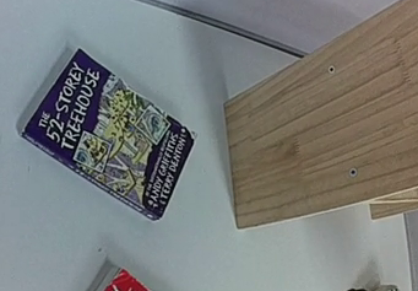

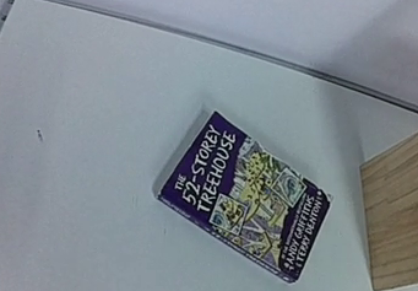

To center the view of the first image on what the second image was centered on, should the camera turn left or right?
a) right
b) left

b

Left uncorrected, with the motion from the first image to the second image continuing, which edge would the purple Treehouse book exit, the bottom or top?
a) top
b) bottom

b

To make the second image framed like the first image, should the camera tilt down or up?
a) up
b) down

b

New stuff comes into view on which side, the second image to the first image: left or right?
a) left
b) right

b

